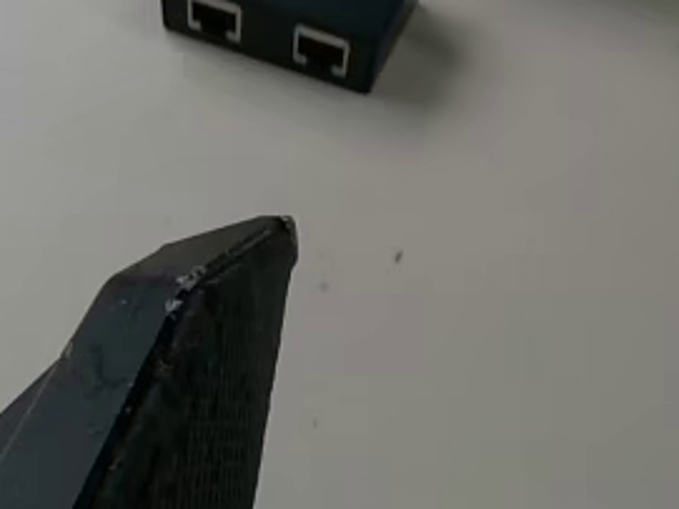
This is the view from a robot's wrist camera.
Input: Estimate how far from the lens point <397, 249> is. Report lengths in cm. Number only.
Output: 22.8
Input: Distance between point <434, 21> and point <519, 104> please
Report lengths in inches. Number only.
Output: 1.4
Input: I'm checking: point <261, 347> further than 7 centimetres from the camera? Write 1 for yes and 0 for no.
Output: 1
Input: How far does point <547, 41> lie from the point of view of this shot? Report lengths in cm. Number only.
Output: 27.5
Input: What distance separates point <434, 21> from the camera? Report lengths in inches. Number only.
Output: 10.8
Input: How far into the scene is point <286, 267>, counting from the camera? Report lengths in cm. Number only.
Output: 10.0
